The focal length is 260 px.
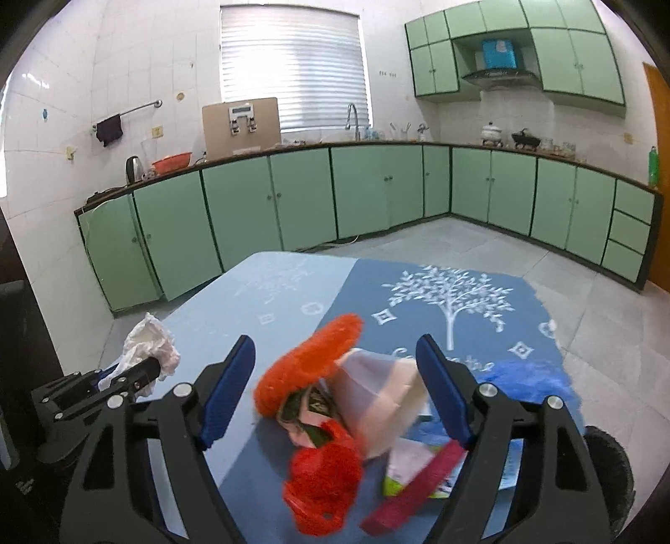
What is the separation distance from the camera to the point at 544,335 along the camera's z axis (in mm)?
248

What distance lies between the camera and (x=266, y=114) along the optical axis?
147.2cm

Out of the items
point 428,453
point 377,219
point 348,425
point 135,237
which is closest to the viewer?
point 428,453

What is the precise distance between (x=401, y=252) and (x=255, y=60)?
6.426ft

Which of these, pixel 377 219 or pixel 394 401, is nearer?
pixel 394 401

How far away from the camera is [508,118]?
1783mm

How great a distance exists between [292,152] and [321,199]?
390 mm

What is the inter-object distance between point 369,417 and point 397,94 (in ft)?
9.546

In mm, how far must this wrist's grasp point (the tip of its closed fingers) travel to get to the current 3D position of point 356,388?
71

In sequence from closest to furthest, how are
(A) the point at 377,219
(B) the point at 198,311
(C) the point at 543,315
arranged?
(C) the point at 543,315, (B) the point at 198,311, (A) the point at 377,219

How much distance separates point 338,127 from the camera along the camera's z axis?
200.7 cm

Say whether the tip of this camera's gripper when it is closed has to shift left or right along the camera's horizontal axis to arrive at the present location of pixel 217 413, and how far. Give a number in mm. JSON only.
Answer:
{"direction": "left", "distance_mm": 41}

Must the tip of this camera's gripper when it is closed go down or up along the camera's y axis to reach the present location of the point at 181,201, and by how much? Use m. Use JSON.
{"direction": "up", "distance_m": 0.453}

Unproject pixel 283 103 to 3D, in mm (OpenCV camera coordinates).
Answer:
(-445, -1408, 1751)

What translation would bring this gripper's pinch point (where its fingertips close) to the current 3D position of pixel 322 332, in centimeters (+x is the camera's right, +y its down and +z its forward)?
(-1.1, 0.0, 2.9)

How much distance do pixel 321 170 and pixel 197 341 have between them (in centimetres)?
153.3

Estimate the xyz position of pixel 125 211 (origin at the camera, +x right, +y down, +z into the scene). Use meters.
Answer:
(-1.184, -0.353, 1.039)

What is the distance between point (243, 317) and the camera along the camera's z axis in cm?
36.0

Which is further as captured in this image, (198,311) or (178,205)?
(178,205)

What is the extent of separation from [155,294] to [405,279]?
4.992ft

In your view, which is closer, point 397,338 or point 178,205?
point 397,338

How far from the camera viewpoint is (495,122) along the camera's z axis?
1.942 meters

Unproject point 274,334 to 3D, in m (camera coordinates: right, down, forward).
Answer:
(-0.083, 0.080, 0.323)

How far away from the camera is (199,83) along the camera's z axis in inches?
52.65

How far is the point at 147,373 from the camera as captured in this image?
0.146 meters

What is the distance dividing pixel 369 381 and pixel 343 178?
1.720m

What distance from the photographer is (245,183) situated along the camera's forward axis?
142.3 centimetres
